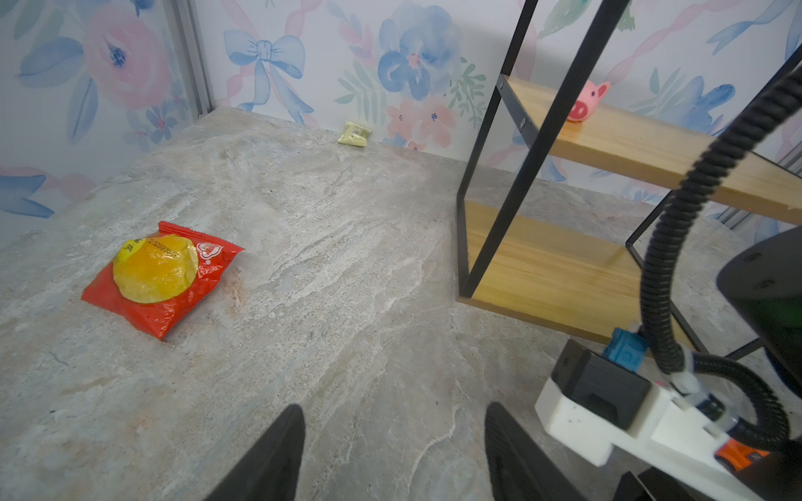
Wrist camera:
On which side, left or right, of the fingers is the pink pig?
Right for the pink pig.
After a 30 cm push forward along its pointing axis, is the end effector still shy of the pink pig? True or false?
False.
